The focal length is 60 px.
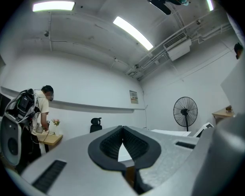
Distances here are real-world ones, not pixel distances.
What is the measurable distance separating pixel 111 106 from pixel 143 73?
2.234 m

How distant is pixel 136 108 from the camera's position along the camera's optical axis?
7.659 feet

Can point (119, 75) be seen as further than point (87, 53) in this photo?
Yes

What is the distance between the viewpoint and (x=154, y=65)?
242.6 centimetres

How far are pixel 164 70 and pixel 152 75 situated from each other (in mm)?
600

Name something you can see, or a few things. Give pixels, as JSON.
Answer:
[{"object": "person", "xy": [41, 108]}, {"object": "standing fan", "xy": [185, 112]}]

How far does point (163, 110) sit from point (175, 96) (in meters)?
0.707

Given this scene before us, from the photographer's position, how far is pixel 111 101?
1.753 meters

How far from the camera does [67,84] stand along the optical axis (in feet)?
3.705

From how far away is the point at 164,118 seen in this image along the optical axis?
6.377 feet

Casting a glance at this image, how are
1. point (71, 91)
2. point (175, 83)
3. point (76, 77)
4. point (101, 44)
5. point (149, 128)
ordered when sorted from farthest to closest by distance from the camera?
1. point (149, 128)
2. point (175, 83)
3. point (101, 44)
4. point (76, 77)
5. point (71, 91)

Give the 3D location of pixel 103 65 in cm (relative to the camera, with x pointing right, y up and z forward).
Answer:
(-69.7, 121.3, 201.3)

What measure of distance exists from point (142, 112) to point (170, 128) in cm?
131.0

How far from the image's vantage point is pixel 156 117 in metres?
2.188

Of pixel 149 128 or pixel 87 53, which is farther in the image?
pixel 149 128

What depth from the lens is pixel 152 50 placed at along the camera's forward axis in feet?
4.890

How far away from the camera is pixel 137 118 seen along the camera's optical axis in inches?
90.91

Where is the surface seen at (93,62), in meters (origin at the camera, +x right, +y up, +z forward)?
(-1.004, 1.250, 1.791)
